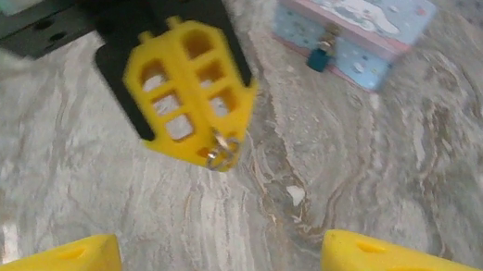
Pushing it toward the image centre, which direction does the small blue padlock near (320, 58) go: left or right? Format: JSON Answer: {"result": "left"}
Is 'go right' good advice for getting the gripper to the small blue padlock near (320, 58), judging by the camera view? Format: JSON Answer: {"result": "yes"}
